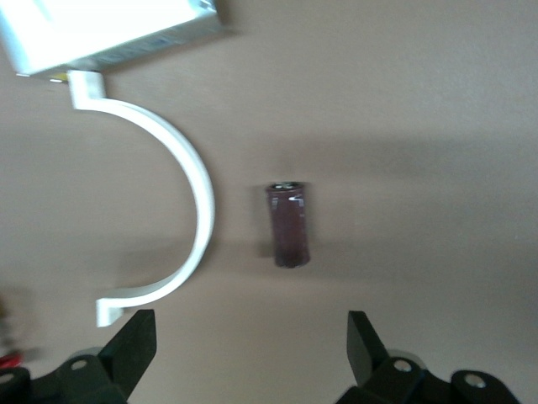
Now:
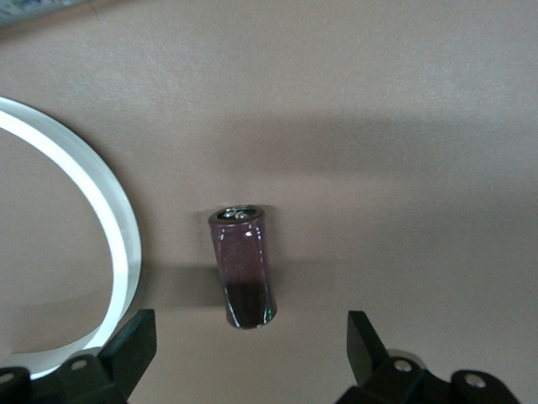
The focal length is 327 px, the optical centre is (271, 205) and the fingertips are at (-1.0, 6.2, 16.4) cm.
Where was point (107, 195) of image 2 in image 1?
[198, 170]
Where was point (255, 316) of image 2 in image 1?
[296, 259]
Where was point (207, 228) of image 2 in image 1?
[262, 196]
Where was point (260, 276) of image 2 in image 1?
[300, 231]
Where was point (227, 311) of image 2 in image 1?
[275, 257]
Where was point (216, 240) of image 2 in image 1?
[271, 203]
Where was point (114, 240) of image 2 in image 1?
[202, 200]
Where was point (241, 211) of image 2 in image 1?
[288, 184]
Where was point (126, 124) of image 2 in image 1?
[210, 122]
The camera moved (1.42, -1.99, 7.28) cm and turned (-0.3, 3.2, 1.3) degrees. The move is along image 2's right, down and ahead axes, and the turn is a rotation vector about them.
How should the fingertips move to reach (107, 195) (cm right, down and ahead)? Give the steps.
In image 1: (198, 170)
Lens distortion: small
Corrected for the turn = (198, 170) rotated by (0.3, -3.2, -1.3) degrees = (178, 170)
Disparity in x = 178 - 107 = 71 px
Pixels from centre = 178 - 271 = -93 px
Depth = (focal length · move right - pixels from centre · move ahead) / disparity = (327 · 1.42 - (-93) · 7.28) / 71 = (464.34 - (-677.04)) / 71 = 1141.38 / 71 = 16.1 cm
Right of the camera = (x - centre x) · depth / focal length = (107 - 271) · 16.1 / 327 = -8.1 cm
Down from the camera = (y - centre y) · depth / focal length = (195 - 205) · 16.1 / 327 = -0.5 cm
Offset = (right, down, depth) - fingertips = (-8.1, -0.5, 16.1) - (-1.0, 6.2, 16.4) = (-7.1, -6.7, -0.3) cm
Would closing now pinch that exact spot? no
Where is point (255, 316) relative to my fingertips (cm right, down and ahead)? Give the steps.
In image 1: (296, 259)
Lens distortion: small
Corrected for the turn = (296, 259) rotated by (0.3, -3.2, -1.3) degrees = (279, 257)
Disparity in y = 257 - 316 = -59 px
Pixels from centre = 257 - 205 = 52 px
Depth = (focal length · move down - pixels from centre · move ahead) / disparity = (327 · (-1.99) - 52 · 7.28) / (-59) = (-650.73 - 378.56) / (-59) = -1029.29 / (-59) = 17.4 cm
Right of the camera = (x - centre x) · depth / focal length = (255 - 271) · 17.4 / 327 = -0.9 cm
Down from the camera = (y - centre y) · depth / focal length = (316 - 205) · 17.4 / 327 = 5.9 cm
Offset = (right, down, depth) - fingertips = (-0.9, 5.9, 17.4) - (-1.0, 6.2, 16.4) = (0.1, -0.3, 1.0) cm
Would closing now pinch that exact spot? maybe
